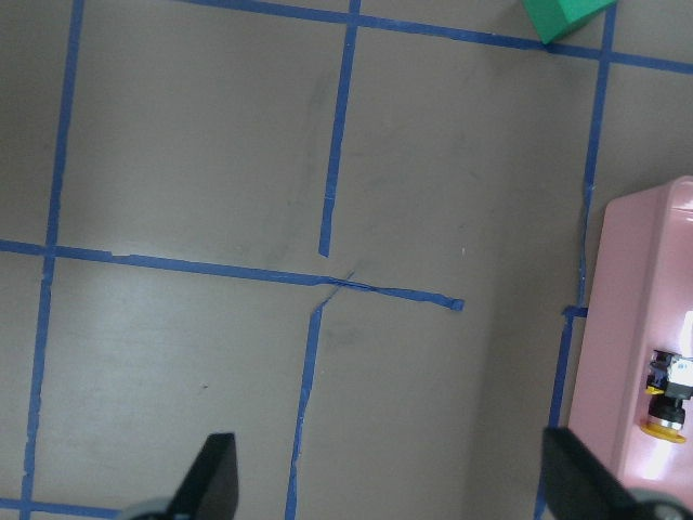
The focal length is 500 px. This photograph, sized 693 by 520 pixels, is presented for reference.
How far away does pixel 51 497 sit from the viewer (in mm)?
457

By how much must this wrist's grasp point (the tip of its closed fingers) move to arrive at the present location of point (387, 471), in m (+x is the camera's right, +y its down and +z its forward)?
(0.024, 0.138, 0.308)

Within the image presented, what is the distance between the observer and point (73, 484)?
1.501 feet

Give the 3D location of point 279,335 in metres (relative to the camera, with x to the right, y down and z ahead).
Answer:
(-0.062, 0.067, 0.459)

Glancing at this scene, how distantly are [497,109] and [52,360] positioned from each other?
1.516ft

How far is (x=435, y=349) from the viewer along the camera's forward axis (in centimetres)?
46.5

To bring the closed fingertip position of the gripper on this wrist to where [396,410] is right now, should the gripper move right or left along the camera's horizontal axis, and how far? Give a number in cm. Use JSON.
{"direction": "right", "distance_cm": 3.3}

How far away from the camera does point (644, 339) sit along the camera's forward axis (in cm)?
37.0

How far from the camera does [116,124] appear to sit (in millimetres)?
445

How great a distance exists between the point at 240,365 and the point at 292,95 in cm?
24.8

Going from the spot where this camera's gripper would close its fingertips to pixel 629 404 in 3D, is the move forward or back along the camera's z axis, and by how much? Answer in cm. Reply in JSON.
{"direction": "forward", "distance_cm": 21.4}

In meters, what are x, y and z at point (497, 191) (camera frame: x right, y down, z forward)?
(0.137, -0.065, 0.460)

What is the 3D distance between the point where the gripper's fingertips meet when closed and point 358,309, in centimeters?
30.0

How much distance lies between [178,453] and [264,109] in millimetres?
322

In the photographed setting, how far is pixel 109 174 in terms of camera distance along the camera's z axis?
0.447 metres

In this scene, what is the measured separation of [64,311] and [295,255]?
0.213m

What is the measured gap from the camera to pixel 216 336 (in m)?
0.456

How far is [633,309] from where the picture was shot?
1.274 feet

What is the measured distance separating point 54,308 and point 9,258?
60 mm

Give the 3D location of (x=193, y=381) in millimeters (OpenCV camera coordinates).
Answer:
(-141, 109, 457)

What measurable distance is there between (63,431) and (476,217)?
0.425m

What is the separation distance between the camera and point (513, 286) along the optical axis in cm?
46.5
